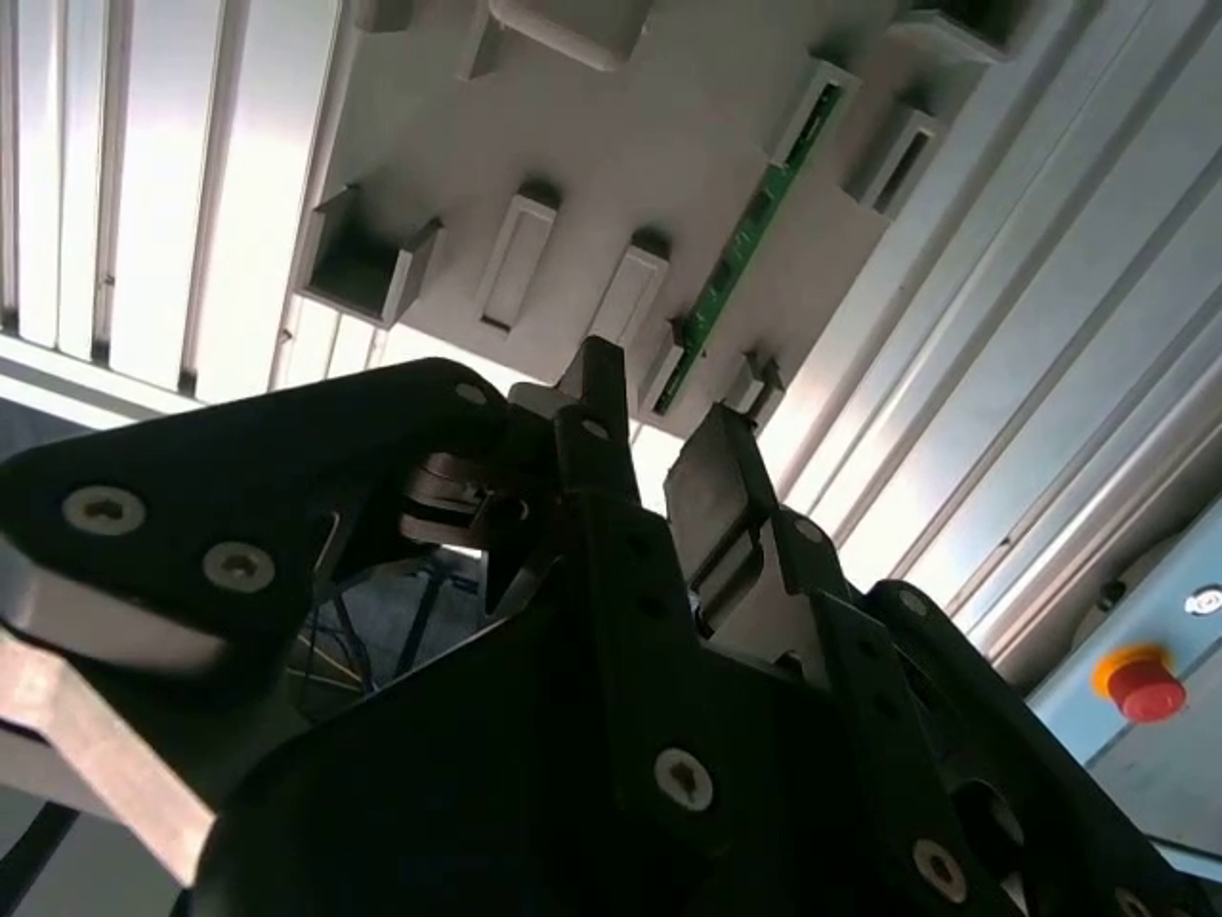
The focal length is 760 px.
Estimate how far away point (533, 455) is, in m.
0.115
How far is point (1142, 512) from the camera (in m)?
0.362
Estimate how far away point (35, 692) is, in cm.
6.7
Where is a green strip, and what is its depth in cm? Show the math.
Pixel: (774, 186)
Endpoints: (653, 409), (830, 85)
Span in the image = sqrt((830 - 653)^2 + (409 - 85)^2) = 369 px
Actual span: about 13.4 cm
Depth = focal length * actual span / span in the image = 760 * 13.4 / 369 = 27.6 cm
